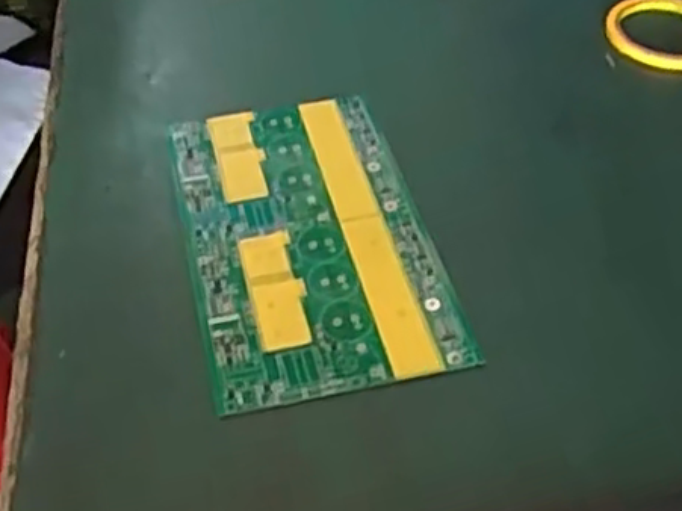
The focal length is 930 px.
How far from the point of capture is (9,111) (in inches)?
30.07

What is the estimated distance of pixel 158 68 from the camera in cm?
71.2

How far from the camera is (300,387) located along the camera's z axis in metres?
0.507

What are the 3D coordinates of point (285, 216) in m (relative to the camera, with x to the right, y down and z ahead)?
(-0.037, -0.027, 0.593)

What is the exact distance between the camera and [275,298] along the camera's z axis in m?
0.546

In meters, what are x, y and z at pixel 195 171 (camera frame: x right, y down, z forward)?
(-0.099, -0.059, 0.621)

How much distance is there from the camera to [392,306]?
54.3cm

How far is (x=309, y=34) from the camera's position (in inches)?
31.26

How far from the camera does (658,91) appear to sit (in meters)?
0.698

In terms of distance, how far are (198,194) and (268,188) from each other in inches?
1.80

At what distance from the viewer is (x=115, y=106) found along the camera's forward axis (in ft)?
2.195

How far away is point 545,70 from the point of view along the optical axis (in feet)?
2.335

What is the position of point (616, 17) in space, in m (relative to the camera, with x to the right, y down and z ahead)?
(0.222, -0.196, 0.753)
